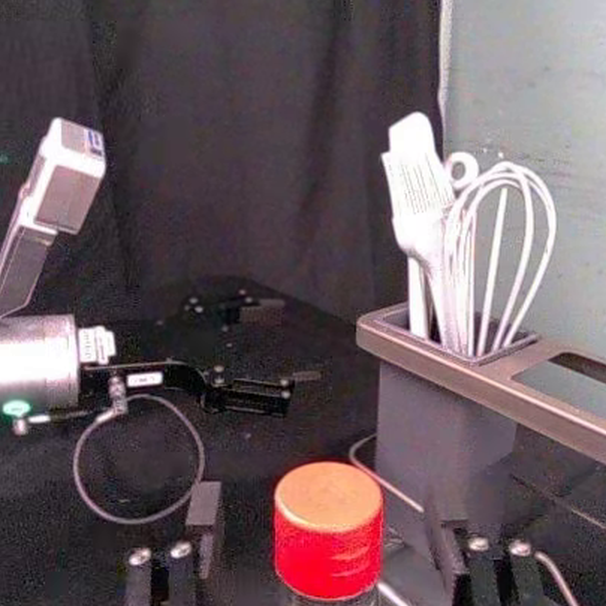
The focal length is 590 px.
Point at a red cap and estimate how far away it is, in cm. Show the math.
Position in the image: (328, 528)
Opposite edges: (328, 461), (328, 602)
Size in the image = 602 - 461 = 141 px
True size: about 3.6 cm
Distance = focal length * true size / size in the image = 590 * 3.6 / 141 = 15.1 cm
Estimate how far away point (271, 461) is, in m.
0.452
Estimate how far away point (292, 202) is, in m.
0.884
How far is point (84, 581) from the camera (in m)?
0.343
